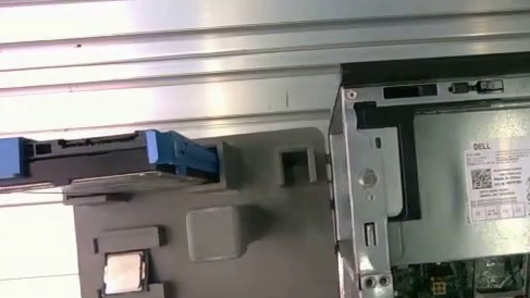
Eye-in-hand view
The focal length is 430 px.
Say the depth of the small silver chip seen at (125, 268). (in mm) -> It's about 356 mm away.
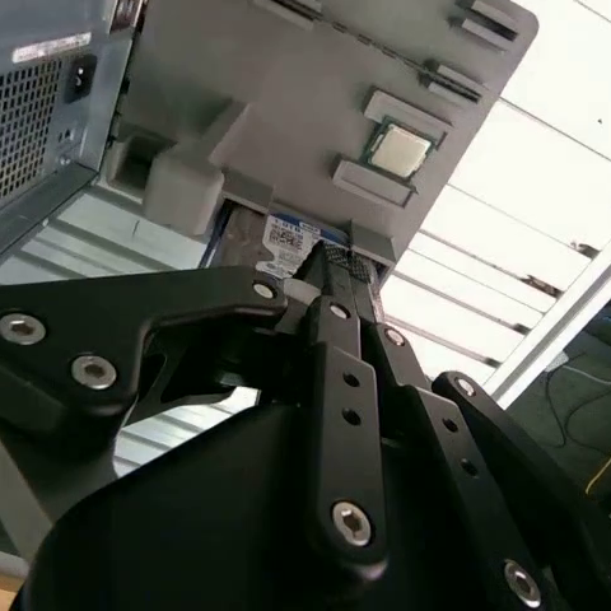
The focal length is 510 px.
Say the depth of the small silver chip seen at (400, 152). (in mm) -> It's about 328 mm away.
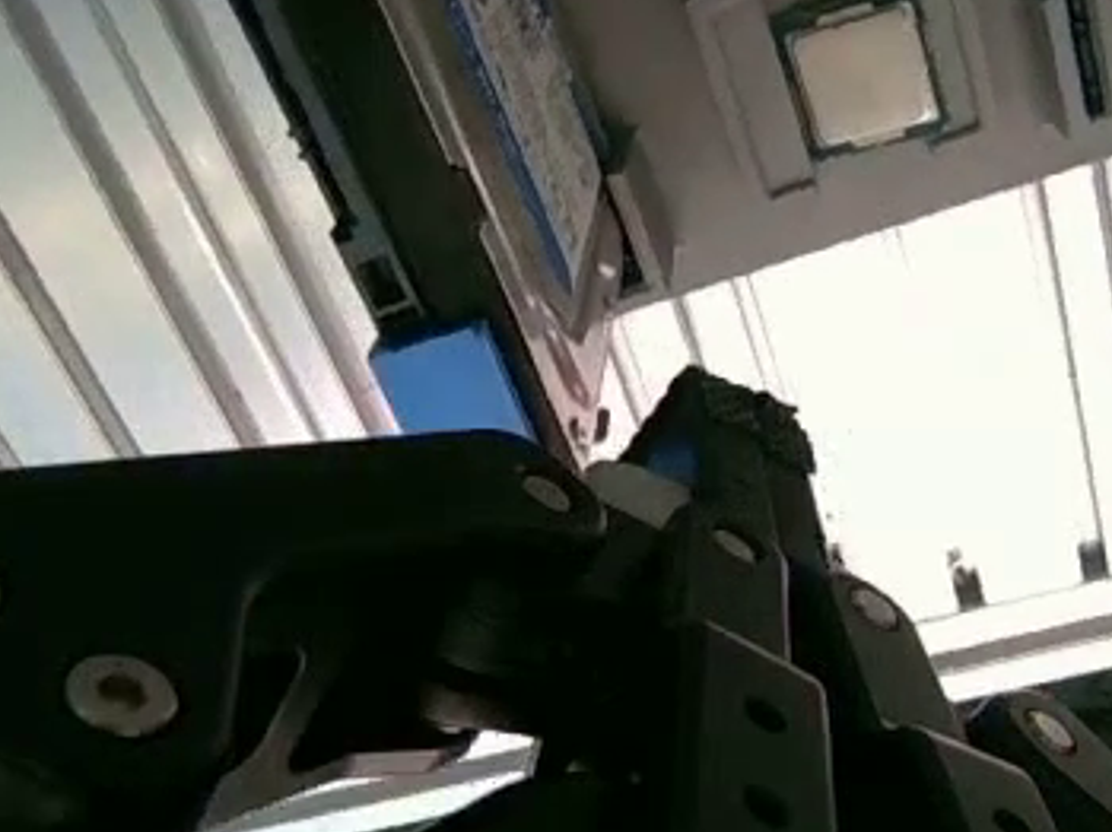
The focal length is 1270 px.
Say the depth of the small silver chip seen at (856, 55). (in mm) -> It's about 307 mm away.
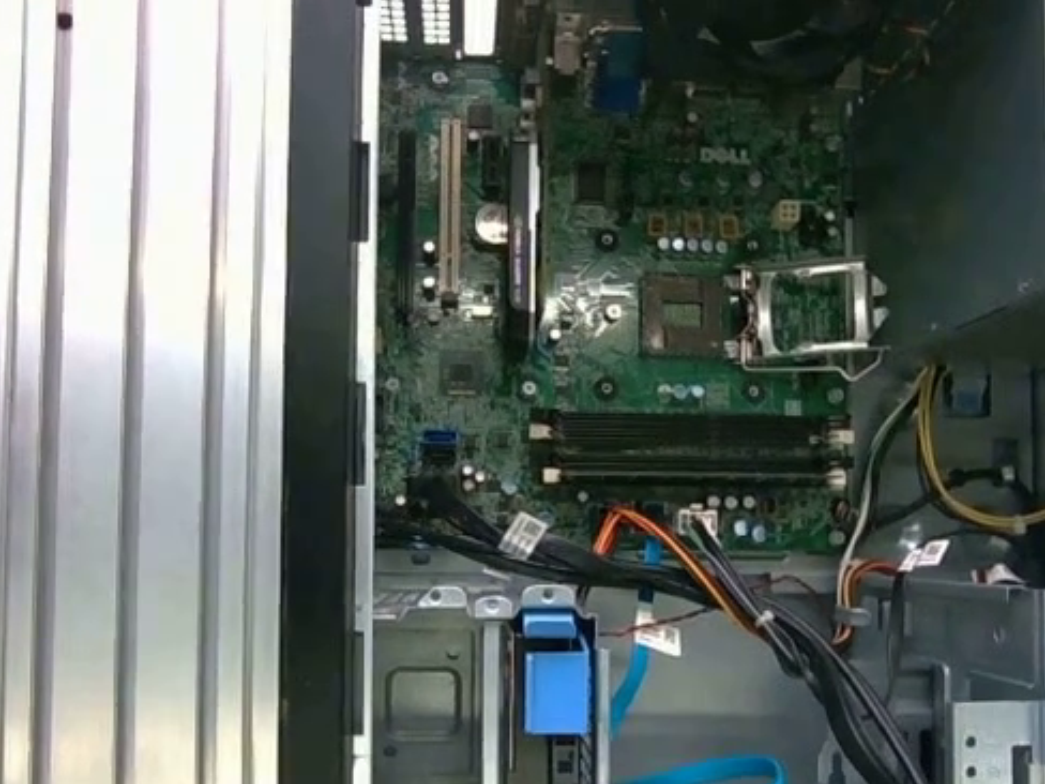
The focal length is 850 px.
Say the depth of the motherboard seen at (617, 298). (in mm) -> It's about 424 mm away.
